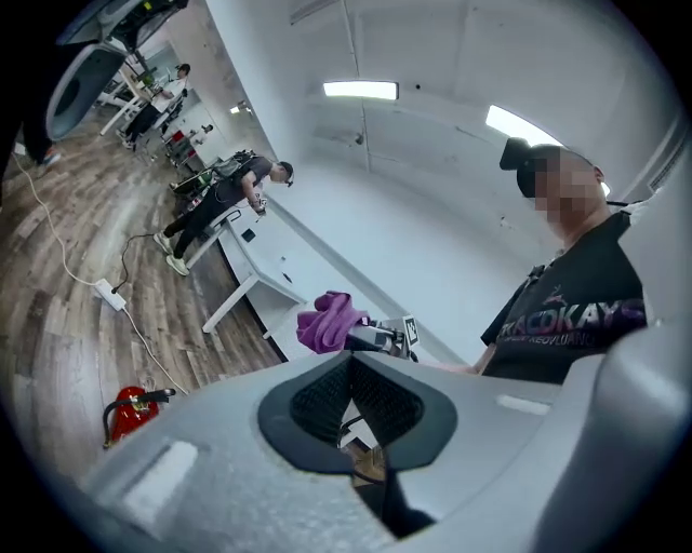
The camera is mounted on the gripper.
Operator: The point at (199,235) is further than the point at (435,280) by how much? Write numbers in words.
Robot: forty-eight centimetres
Operator: Measure the point at (435,280) to the point at (273,230), straight line. Write numbers in words.
Robot: two hundred sixty-two centimetres
Operator: Tell me which of the point at (468,334) and the point at (386,229) is more distant from the lens.
Robot: the point at (386,229)
Operator: Farther one, the point at (443,210) or the point at (273,230)?
Robot: the point at (273,230)
Operator: what depth is the point at (273,300) at
Write numbers in words.
Robot: two hundred twelve centimetres
Operator: Say how far the point at (273,300) is from the point at (468,334). Write numbers in words.
Robot: two hundred forty-three centimetres
